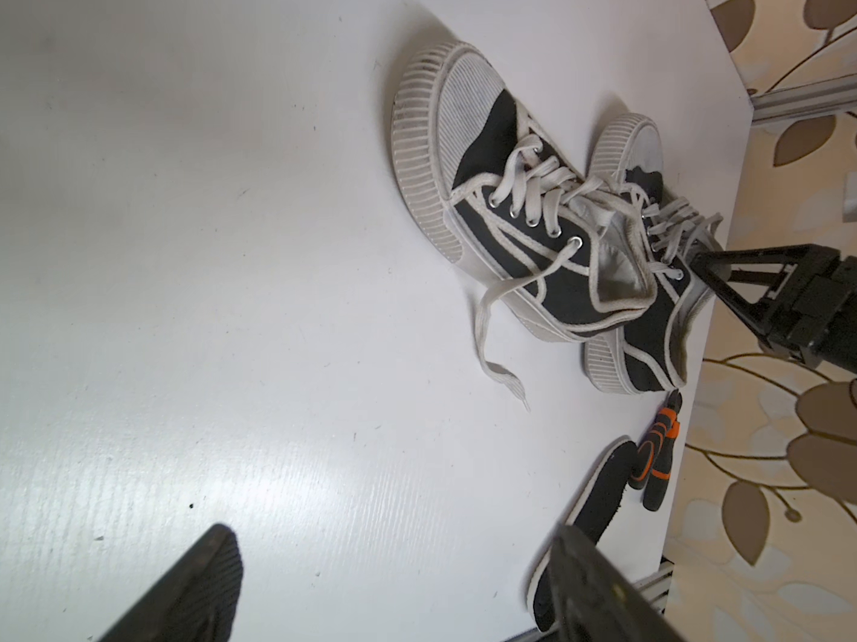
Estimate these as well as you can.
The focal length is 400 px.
Determine whether the gripper is lined up with the shoe seen at column 527, row 226 to a tolerance of 40 mm. Write 1 for yes and 0 for no.
0
Camera distance of the shoe seen at column 527, row 226? I need it in millimetres. No need to be exact.
About 255 mm
